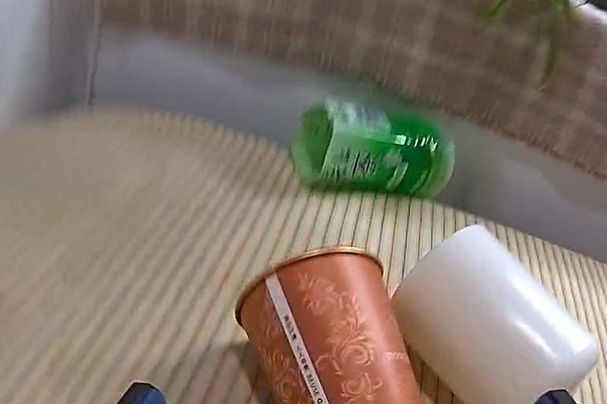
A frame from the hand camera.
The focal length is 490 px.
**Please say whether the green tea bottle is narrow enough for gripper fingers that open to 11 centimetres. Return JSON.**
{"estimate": true}

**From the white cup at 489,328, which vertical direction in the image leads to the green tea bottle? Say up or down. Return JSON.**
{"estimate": "up"}

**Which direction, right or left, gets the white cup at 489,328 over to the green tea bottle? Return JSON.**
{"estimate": "left"}

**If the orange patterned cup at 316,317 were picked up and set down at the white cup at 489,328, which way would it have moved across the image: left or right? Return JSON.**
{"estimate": "right"}

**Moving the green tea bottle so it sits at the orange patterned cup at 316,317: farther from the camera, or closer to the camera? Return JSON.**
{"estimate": "closer"}

